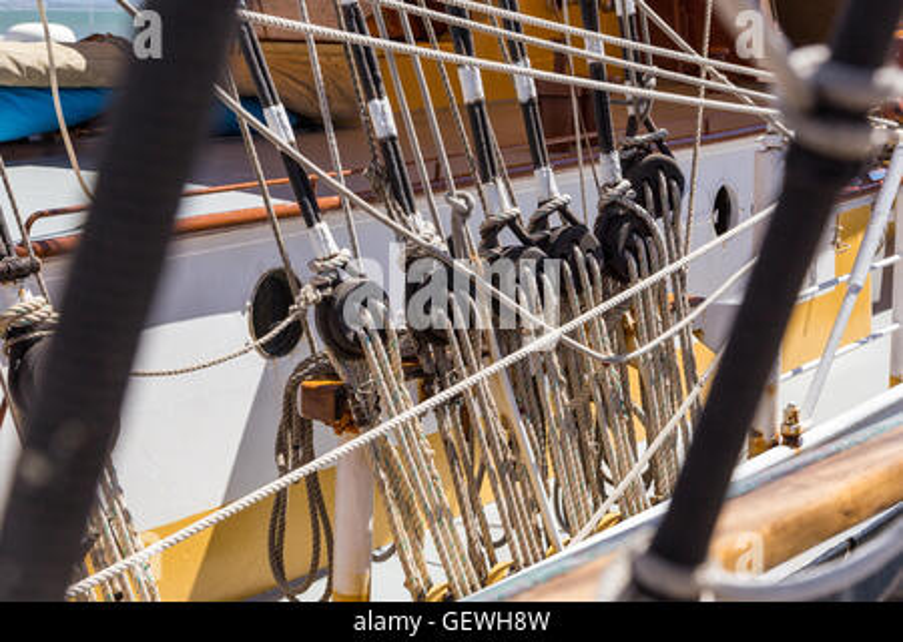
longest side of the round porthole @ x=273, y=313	0.25 m
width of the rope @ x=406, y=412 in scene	0.02 m
